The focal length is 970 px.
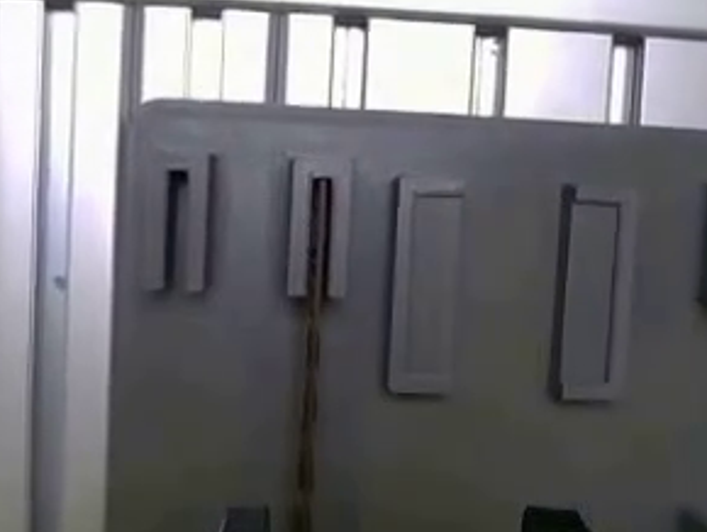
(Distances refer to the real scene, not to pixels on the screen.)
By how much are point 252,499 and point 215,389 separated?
0.106 feet

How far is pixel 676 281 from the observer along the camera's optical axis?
0.27 m

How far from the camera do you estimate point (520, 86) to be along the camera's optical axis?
27.2 cm

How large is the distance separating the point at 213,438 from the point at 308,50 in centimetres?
11.0

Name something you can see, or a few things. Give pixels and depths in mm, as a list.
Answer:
- grey holder tray (469,462): 269 mm

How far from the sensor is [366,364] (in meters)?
0.26

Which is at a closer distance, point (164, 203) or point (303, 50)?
point (164, 203)

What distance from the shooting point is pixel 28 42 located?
26.1cm

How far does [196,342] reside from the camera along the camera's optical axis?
26.0 cm

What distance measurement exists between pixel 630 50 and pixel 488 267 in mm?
76

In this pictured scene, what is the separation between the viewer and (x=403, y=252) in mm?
255

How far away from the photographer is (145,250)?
237 millimetres

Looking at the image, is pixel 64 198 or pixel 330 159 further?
pixel 64 198

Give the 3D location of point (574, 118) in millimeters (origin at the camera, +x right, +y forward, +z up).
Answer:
(62, 273, 41)

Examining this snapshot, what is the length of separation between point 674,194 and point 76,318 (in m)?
0.17

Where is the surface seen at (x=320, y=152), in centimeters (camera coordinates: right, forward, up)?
(-0.9, 25.7, 3.0)

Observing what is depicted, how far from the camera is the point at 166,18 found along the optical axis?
26.3cm
